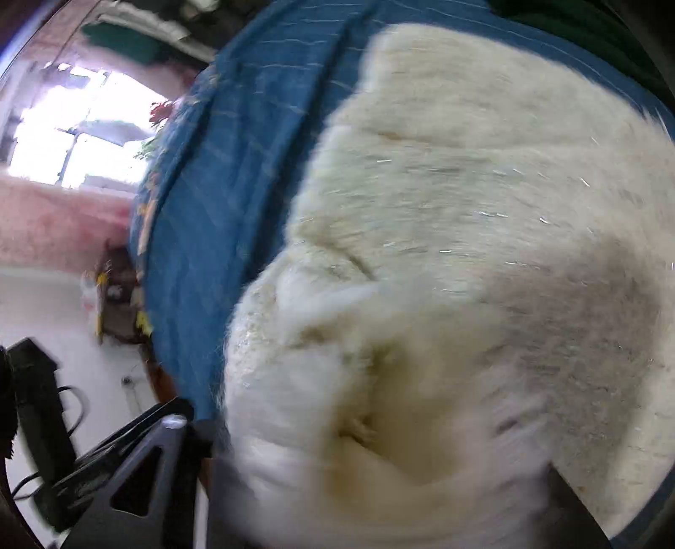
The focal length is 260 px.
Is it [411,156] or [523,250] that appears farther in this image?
[411,156]

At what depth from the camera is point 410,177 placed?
10.5 cm

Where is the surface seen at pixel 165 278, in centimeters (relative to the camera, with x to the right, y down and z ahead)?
(-19.1, -0.9, 24.9)

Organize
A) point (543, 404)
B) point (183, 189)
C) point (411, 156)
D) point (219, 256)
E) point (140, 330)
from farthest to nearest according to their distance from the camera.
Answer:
point (140, 330), point (183, 189), point (219, 256), point (411, 156), point (543, 404)

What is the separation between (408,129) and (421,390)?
0.118m

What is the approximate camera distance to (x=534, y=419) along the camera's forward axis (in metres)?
0.064

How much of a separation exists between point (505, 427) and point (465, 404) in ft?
0.064

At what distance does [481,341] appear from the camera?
0.262 feet

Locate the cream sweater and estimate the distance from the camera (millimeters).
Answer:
(464, 237), 90 millimeters

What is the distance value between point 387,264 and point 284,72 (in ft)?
0.756

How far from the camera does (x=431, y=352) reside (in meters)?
0.085

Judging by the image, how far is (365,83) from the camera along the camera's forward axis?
0.411 ft

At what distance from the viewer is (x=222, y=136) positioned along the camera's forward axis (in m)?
0.226

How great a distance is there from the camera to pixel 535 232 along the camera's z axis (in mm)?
75

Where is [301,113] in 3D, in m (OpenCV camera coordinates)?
(-0.024, -0.125, 0.157)

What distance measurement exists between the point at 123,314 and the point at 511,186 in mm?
2068

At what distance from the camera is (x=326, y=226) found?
0.371 ft

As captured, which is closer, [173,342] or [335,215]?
[335,215]
